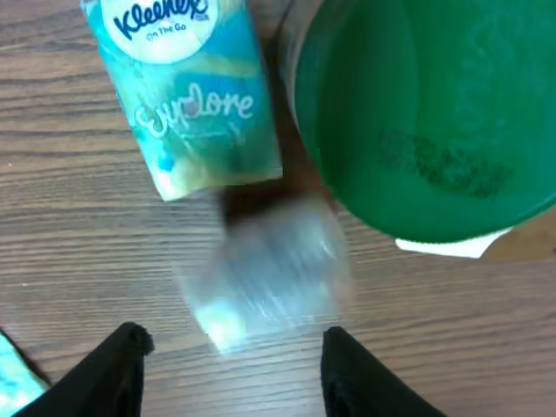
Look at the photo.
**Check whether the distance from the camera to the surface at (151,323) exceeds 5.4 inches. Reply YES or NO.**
YES.

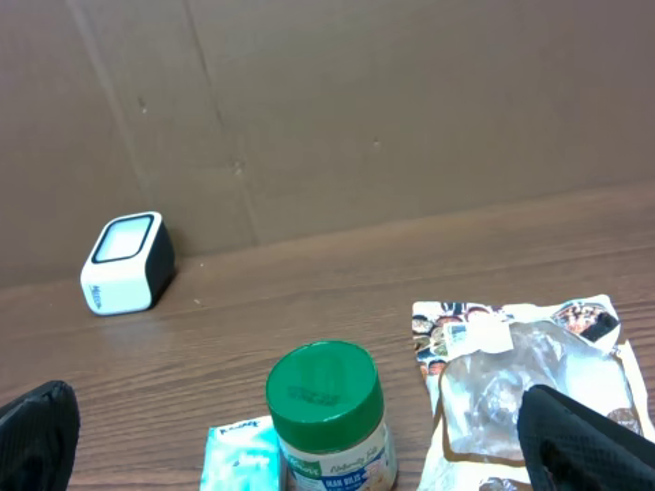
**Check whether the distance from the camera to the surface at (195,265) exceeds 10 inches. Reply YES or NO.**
YES.

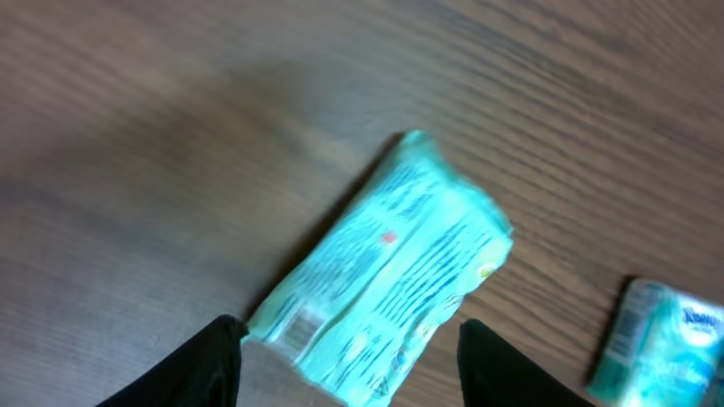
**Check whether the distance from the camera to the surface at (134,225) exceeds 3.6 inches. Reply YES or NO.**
YES.

